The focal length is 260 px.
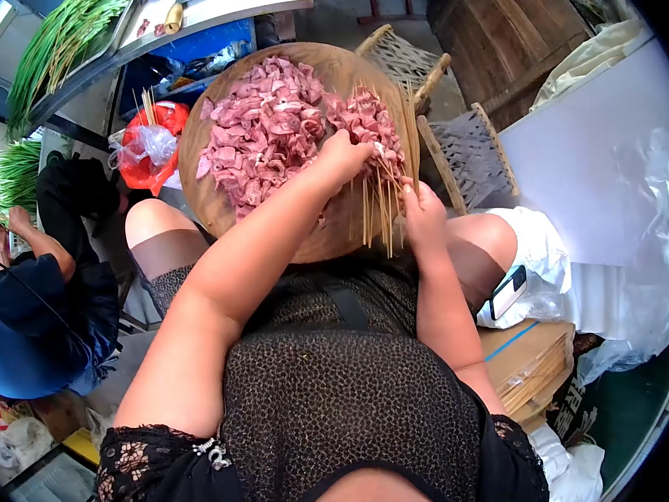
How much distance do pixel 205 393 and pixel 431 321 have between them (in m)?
0.303

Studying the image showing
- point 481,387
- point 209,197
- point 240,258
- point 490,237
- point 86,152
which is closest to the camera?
point 240,258

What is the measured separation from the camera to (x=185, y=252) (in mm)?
370

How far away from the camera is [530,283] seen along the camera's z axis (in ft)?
1.997

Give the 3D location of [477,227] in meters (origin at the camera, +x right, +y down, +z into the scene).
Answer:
(0.237, -0.036, 0.382)

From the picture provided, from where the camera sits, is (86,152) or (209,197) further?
(86,152)

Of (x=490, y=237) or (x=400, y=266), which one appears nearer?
(x=490, y=237)

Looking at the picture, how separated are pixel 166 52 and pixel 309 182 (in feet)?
3.174

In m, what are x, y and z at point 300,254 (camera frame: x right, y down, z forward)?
(-0.057, 0.006, 0.444)

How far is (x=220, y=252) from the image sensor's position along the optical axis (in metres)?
0.249

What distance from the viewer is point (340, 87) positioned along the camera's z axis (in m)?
0.444

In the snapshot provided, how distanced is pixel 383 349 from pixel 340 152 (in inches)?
9.48

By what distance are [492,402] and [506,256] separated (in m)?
0.226

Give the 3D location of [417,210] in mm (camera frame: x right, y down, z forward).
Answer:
(121, -58, 360)

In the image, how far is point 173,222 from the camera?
1.199 ft

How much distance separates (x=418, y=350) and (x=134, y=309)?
105.4 centimetres

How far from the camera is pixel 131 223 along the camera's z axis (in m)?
0.334

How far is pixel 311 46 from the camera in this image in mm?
430

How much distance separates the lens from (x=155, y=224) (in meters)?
0.339

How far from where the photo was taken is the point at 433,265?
0.350 meters

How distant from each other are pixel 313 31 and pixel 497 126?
80.6 cm

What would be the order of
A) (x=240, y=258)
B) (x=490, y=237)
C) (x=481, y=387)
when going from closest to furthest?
(x=240, y=258) → (x=481, y=387) → (x=490, y=237)
